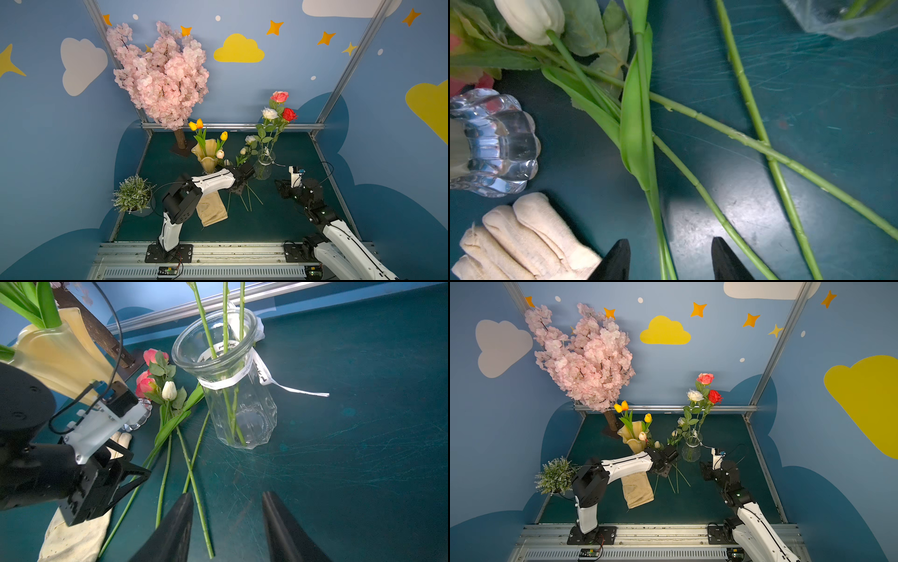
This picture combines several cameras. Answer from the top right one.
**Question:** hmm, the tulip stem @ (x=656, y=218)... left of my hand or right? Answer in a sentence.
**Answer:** It's left for the tulip stem @ (x=656, y=218).

